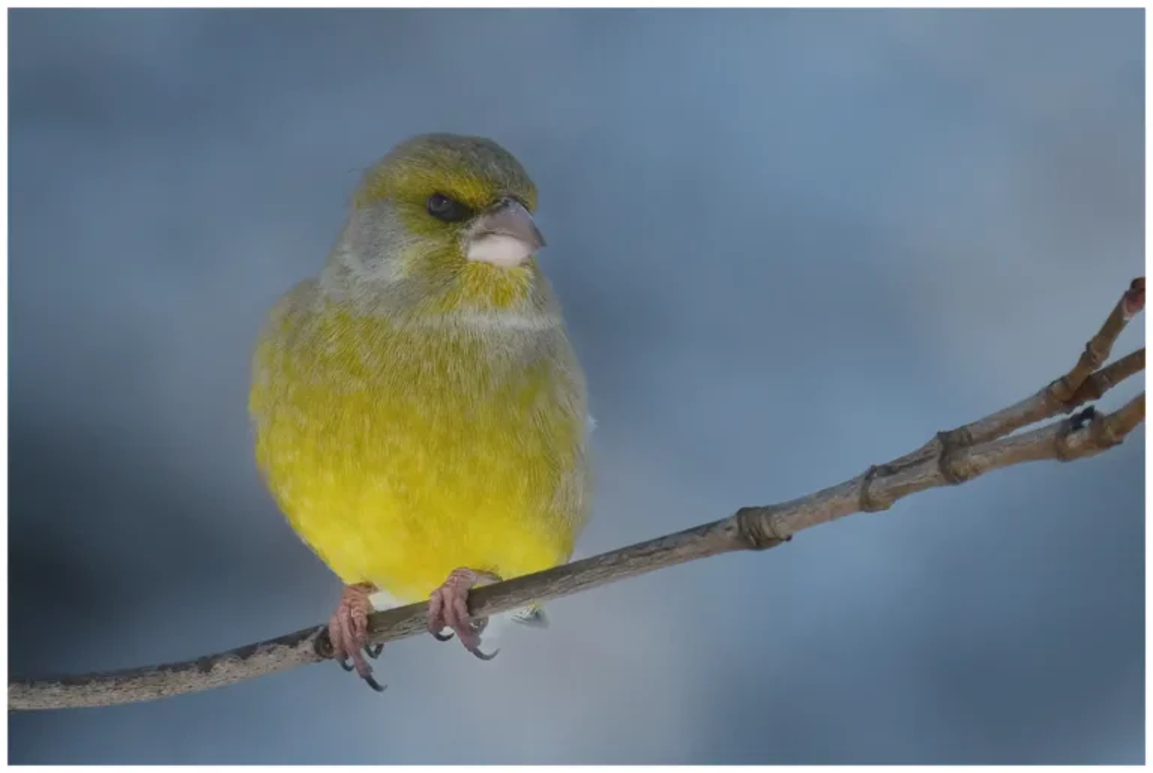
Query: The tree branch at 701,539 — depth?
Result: 13.8 inches
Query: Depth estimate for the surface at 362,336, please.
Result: 17.3 inches
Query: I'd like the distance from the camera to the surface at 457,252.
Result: 17.2 inches
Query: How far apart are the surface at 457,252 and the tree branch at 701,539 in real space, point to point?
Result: 4.4 inches
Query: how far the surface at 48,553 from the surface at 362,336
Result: 4.4 inches
